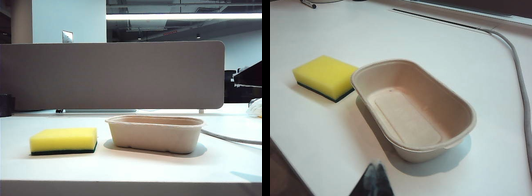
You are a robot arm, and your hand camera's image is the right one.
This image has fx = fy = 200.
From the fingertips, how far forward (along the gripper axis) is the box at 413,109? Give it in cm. Estimated 18.9 cm.
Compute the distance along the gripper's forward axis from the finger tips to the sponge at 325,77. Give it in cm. Around 23.6 cm to go.
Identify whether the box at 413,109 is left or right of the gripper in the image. My answer: right.
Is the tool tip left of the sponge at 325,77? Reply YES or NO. NO
